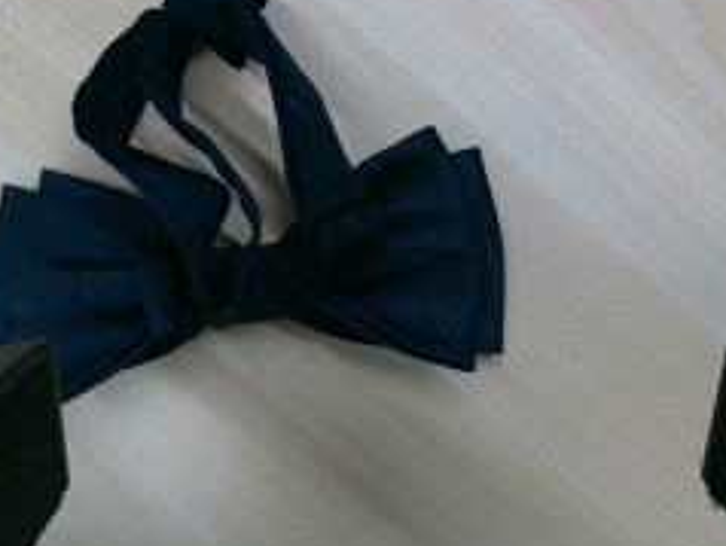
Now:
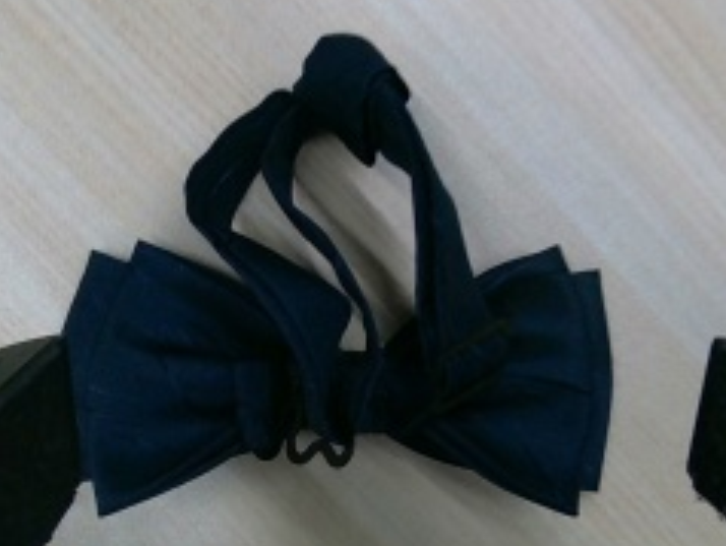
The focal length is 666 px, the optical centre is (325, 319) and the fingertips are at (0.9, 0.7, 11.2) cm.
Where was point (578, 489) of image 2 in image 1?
[475, 348]
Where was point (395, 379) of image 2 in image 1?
[291, 265]
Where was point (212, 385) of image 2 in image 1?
[121, 289]
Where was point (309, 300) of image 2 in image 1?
[192, 196]
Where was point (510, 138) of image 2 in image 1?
[382, 35]
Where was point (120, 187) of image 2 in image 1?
[23, 125]
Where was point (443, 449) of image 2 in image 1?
[347, 326]
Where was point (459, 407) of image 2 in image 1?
[353, 283]
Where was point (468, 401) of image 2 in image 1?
[361, 277]
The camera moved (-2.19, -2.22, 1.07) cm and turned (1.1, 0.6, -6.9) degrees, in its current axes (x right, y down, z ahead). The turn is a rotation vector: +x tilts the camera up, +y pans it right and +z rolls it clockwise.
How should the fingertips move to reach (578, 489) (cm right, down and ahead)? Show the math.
Same point in image 1: (475, 348)
Lens distortion: small
Without the rotation = (475, 348) rotated by (-1.1, -0.6, 6.9) degrees = (463, 378)
Disparity in x = 463 - 578 = -115 px
Pixels from centre = 463 - 325 = 138 px
Depth = (focal length * move right - pixels from centre * move ahead) / disparity = (666 * (-2.19) - 138 * 1.07) / (-115) = (-1458.54 - 147.66) / (-115) = -1606.2 / (-115) = 14.0 cm
Right of the camera = (x - centre x) * depth / focal length = (578 - 325) * 14.0 / 666 = 5.3 cm
Down from the camera = (y - centre y) * depth / focal length = (489 - 319) * 14.0 / 666 = 3.6 cm
Offset = (right, down, depth) - fingertips = (5.3, 3.6, 14.0) - (0.9, 0.7, 11.2) = (4.4, 2.9, 2.8) cm
Would the fingertips close on that exact spot? no
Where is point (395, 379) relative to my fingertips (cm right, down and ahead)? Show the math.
Same point in image 1: (291, 265)
Lens distortion: small
Without the rotation = (291, 265) rotated by (-1.1, -0.6, 6.9) degrees = (290, 274)
Disparity in x = 290 - 395 = -105 px
Pixels from centre = 290 - 325 = -35 px
Depth = (focal length * move right - pixels from centre * move ahead) / disparity = (666 * (-2.19) - (-35) * 1.07) / (-105) = (-1458.54 - (-37.45)) / (-105) = -1421.09 / (-105) = 13.5 cm
Right of the camera = (x - centre x) * depth / focal length = (395 - 325) * 13.5 / 666 = 1.4 cm
Down from the camera = (y - centre y) * depth / focal length = (379 - 319) * 13.5 / 666 = 1.2 cm
Offset = (right, down, depth) - fingertips = (1.4, 1.2, 13.5) - (0.9, 0.7, 11.2) = (0.5, 0.5, 2.3) cm
Would the fingertips close on that exact spot? no
